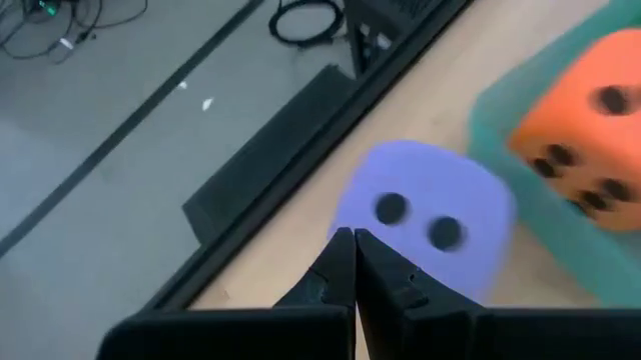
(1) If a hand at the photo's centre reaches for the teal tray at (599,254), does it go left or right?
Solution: right
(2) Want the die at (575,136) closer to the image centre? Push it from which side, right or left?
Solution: right
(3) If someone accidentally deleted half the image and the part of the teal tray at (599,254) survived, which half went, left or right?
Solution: left
